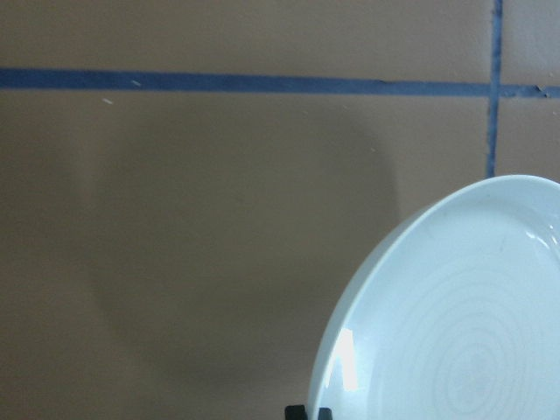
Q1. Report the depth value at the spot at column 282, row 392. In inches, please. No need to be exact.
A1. The spot at column 282, row 392 sits about 10in away.

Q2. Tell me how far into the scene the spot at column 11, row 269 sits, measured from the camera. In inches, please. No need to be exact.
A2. The spot at column 11, row 269 sits about 8in away.

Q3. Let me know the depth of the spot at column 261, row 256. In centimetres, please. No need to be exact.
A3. Roughly 25cm from the viewpoint.

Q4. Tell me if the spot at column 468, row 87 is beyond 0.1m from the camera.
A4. yep

